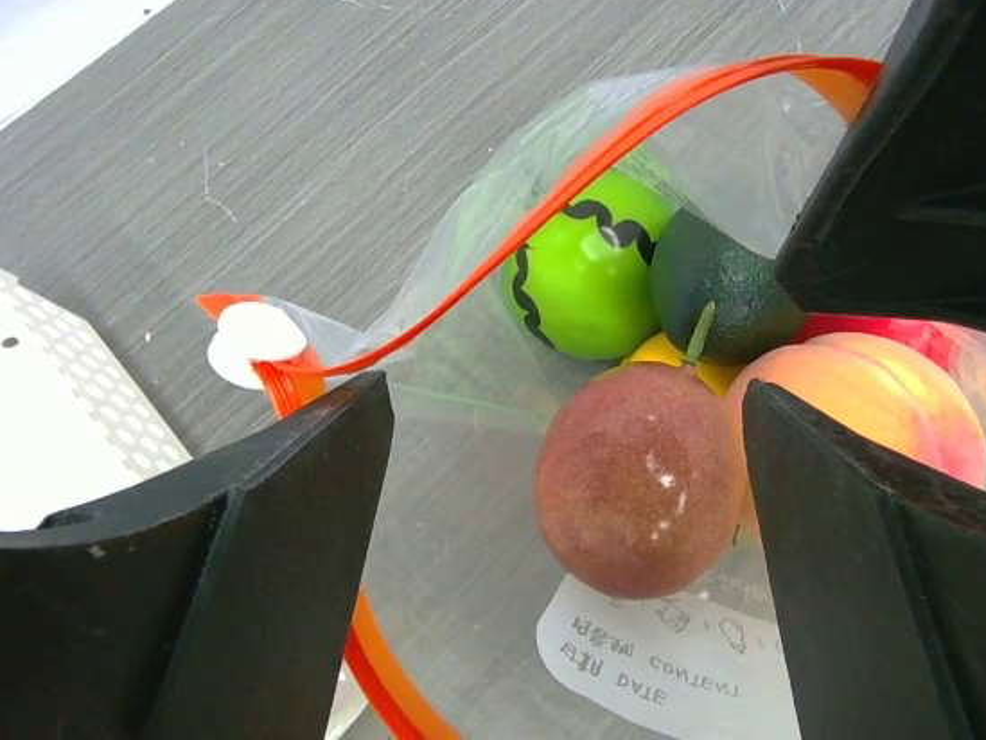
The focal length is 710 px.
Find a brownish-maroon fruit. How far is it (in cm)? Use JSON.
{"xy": [640, 475], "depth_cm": 18.6}
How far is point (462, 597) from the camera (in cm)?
31.1
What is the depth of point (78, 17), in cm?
47.7
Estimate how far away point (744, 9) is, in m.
0.41
